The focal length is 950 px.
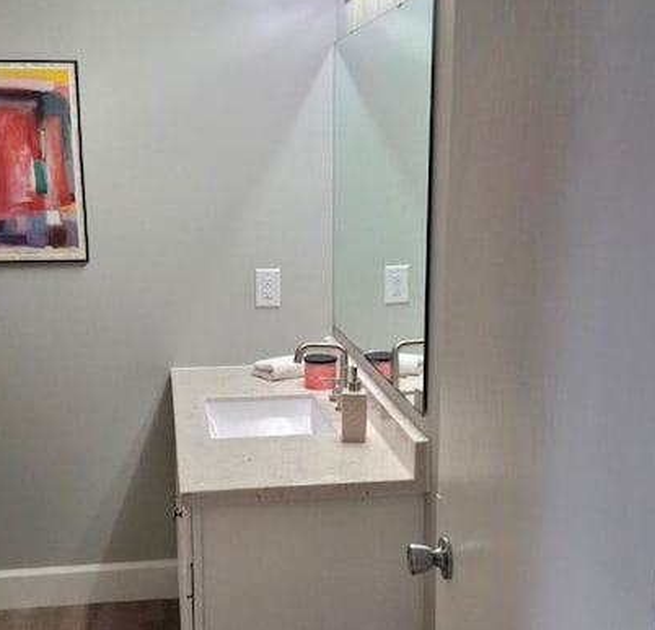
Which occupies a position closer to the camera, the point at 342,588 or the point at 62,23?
the point at 342,588

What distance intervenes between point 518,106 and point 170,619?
2447 millimetres

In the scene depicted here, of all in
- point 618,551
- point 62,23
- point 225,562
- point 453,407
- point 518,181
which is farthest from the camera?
point 62,23

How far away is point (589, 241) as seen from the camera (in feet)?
3.18

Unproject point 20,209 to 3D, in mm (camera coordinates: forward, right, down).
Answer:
(2999, -967, -332)

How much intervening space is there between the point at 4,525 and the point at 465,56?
8.13 feet

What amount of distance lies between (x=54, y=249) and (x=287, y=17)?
104 cm

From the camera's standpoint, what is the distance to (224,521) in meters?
2.07

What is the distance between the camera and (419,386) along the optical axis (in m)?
2.17

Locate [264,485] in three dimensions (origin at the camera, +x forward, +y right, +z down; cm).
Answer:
(207, -14, 38)

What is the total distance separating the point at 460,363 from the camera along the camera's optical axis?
4.50ft

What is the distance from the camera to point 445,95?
2.00 m

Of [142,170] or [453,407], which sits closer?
[453,407]

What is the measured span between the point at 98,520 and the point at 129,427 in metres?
0.35

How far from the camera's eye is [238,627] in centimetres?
210

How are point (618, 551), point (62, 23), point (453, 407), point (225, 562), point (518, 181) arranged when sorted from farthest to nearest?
point (62, 23) > point (225, 562) > point (453, 407) > point (518, 181) > point (618, 551)

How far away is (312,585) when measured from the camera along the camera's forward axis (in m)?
2.13

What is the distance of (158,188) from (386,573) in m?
1.50

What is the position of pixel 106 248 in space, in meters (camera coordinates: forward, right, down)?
(3.07, -0.71, -0.21)

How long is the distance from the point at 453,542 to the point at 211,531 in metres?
0.81

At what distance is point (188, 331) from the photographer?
3.15 m

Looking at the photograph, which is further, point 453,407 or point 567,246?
point 453,407

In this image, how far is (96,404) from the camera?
3154 mm
